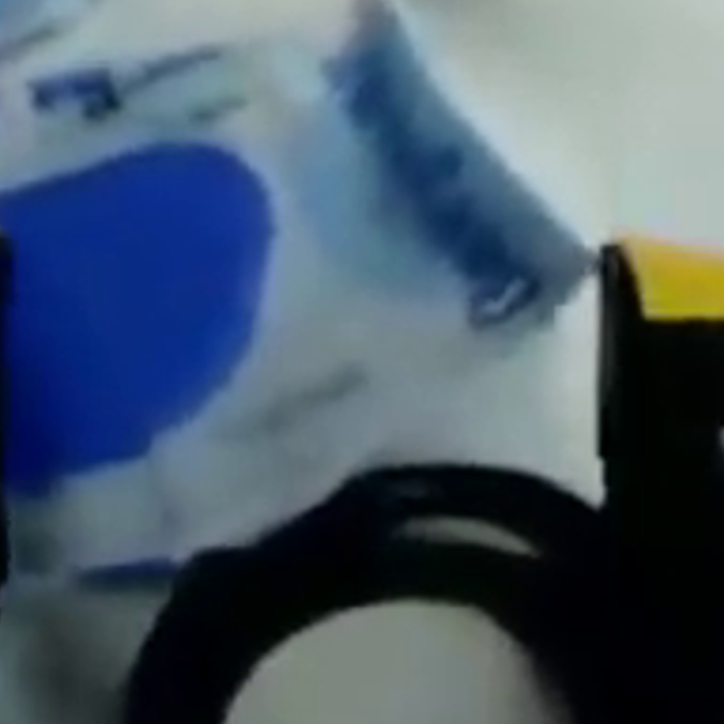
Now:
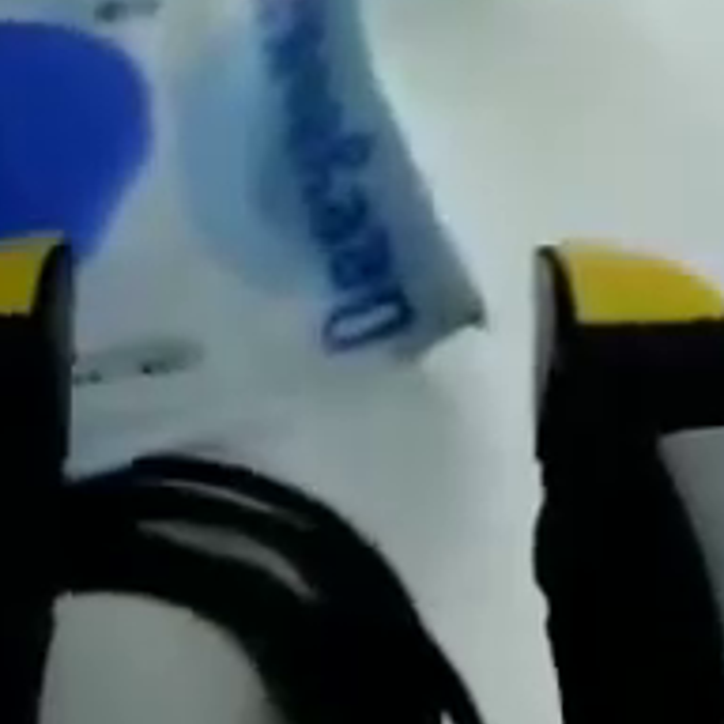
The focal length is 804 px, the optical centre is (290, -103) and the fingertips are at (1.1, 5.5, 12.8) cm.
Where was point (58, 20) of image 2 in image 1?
[164, 138]
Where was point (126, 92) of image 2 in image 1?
[241, 180]
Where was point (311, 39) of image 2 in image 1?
[380, 88]
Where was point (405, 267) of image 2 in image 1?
[519, 248]
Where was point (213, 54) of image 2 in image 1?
[303, 126]
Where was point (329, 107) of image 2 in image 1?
[415, 138]
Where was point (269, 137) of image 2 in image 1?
[373, 177]
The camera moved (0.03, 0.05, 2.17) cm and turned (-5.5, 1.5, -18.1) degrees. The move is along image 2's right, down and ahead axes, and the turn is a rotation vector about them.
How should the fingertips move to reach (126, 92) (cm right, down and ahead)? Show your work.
Match in image 1: (241, 180)
Lens distortion: too large to triangulate
Depth by eye ~ 15.5 cm
Right of the camera ~ -3.3 cm
Down from the camera ~ 3.9 cm
From the fingertips = (right, down, depth) - fingertips = (-3.3, 3.9, 15.5) - (1.1, 5.5, 12.8) = (-4.4, -1.6, 2.7) cm
Between the fingers? no
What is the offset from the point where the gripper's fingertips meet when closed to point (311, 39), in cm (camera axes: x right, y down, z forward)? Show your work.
Match in image 1: (380, 88)
Lens distortion: too large to triangulate
Depth by eye ~ 16.5 cm
Right of the camera = (x - centre x) * depth / focal length = (311 - 290) * 16.5 / 804 = 0.4 cm
Down from the camera = (y - centre y) * depth / focal length = (39 - (-103)) * 16.5 / 804 = 2.9 cm
From the fingertips = (right, down, depth) - fingertips = (0.4, 2.9, 16.5) - (1.1, 5.5, 12.8) = (-0.7, -2.6, 3.7) cm
Between the fingers? no
